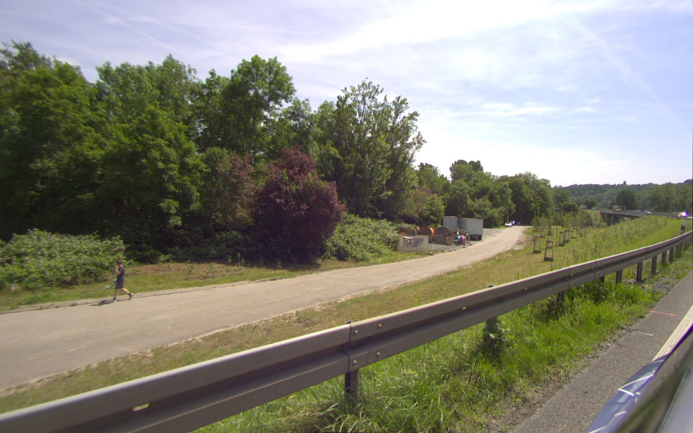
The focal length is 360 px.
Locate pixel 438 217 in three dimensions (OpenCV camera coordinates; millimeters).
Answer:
(17157, 927, 63364)

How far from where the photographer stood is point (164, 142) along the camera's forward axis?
2369 centimetres

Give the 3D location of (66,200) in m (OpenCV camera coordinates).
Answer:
(-21.09, -0.88, 27.48)

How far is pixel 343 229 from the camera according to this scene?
114 ft

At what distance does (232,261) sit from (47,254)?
1088cm

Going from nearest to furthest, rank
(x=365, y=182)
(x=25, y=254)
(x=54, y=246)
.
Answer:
1. (x=25, y=254)
2. (x=54, y=246)
3. (x=365, y=182)

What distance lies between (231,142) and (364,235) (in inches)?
941

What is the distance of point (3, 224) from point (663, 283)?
132 ft

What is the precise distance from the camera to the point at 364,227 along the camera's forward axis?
37.0 metres

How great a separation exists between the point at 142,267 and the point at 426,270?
63.3ft

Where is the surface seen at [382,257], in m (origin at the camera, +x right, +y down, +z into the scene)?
(3.67, 3.94, 32.29)

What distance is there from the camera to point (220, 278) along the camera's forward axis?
20829 millimetres

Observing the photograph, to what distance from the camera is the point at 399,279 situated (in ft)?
73.8

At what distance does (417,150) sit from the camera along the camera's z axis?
51.1 meters

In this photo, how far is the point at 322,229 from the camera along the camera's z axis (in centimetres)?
2678

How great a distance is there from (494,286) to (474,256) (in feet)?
50.4

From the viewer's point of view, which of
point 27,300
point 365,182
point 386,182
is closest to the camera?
point 27,300

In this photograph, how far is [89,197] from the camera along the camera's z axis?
83.9 feet

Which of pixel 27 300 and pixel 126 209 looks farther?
pixel 126 209

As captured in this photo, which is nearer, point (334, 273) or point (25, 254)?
point (25, 254)

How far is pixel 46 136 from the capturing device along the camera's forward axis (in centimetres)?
2538

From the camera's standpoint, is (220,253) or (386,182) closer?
(220,253)

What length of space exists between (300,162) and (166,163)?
9783mm
